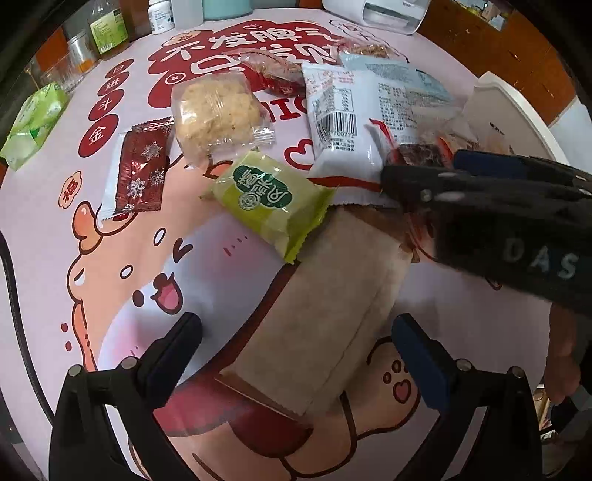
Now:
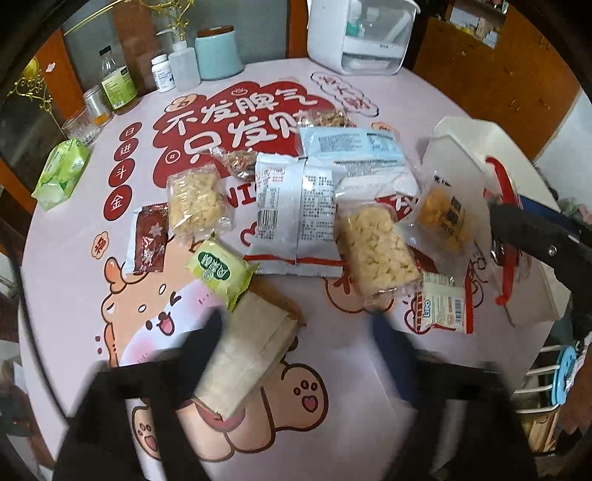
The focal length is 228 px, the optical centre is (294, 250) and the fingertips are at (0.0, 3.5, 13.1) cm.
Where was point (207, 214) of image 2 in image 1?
[238, 119]
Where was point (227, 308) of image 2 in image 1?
[283, 256]
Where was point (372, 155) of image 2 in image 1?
[427, 90]
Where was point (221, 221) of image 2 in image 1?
[259, 131]
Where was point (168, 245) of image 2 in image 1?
[169, 171]
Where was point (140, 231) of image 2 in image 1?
[127, 154]
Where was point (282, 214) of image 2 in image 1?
[360, 121]
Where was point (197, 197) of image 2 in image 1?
[220, 101]
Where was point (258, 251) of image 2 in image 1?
[329, 170]
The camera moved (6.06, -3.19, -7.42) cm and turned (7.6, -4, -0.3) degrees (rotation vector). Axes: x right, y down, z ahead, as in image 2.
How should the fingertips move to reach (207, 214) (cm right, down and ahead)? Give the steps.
Match in image 1: (238, 119)
Lens distortion: too large to triangulate
Estimated depth ≈ 21.4 cm
Right of the camera ≈ -8.7 cm
Down from the camera ≈ -3.7 cm
Offset = (right, down, depth) - fingertips = (-8.7, -3.7, 21.4) - (0.0, 3.5, 13.1) = (-8.7, -7.2, 8.3) cm
Would the fingertips close on that exact spot? no
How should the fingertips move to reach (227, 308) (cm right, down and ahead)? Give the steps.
Match in image 1: (283, 256)
Lens distortion: small
Corrected for the turn = (283, 256) rotated by (-7.6, 4, 0.3) degrees = (299, 287)
Shift in x = 299 - 227 = 72 px
Pixels from centre = 299 - 294 = 5 px
Depth = (focal length × move right - pixels from centre × move ahead) / shift = (228 × 6.06 - 5 × (-7.42)) / 72 = (1381.68 - (-37.1)) / 72 = 1418.78 / 72 = 19.7 cm
Right of the camera ≈ -6.1 cm
Down from the camera ≈ 5.2 cm
Offset = (right, down, depth) - fingertips = (-6.1, 5.2, 19.7) - (0.0, 3.5, 13.1) = (-6.1, 1.7, 6.6) cm
Would the fingertips close on that exact spot? no
